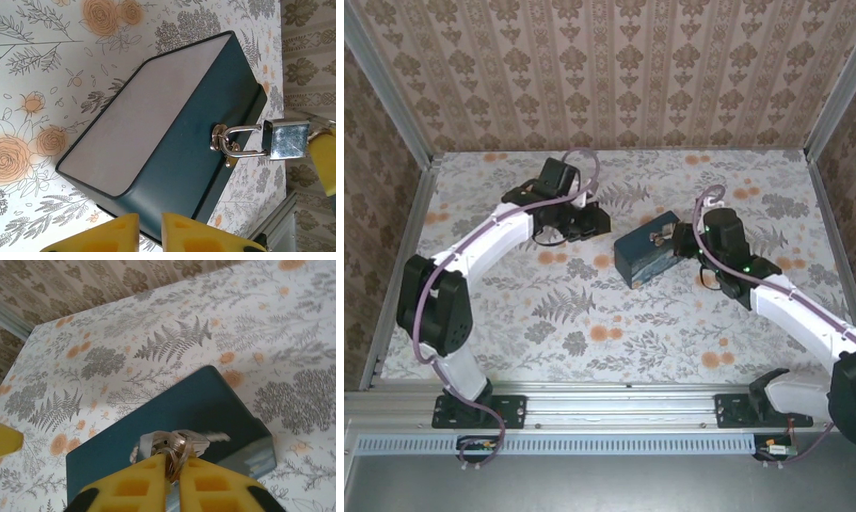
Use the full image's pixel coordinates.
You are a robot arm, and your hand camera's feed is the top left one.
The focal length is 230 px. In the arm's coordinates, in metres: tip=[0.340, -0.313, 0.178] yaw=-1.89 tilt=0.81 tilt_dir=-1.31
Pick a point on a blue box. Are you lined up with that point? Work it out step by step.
Blue box: pixel (180, 168)
Going straight down, the gripper lands at: (36, 171)
Offset right in the picture ≈ 0.056 m
Offset up in the picture ≈ 0.011 m
Picture right, in the arm's axes = (cos(yaw), sin(yaw)) = (cos(-1.89), sin(-1.89)) = (-0.314, -0.949)
Picture up, in the arm's axes = (-sin(yaw), cos(yaw)) = (0.949, -0.314)
Move = offset right · picture right + offset up · picture up = 0.056 · (-0.314, -0.949) + 0.011 · (0.949, -0.314) = (-0.007, -0.057) m
Goal = tip + move = (0.340, -0.313) + (-0.007, -0.057) = (0.333, -0.370) m
Length of the move = √((-0.007)² + (-0.057)²) = 0.057 m
Lined up (within 0.02 m)? 0.057 ≥ 0.02, so no
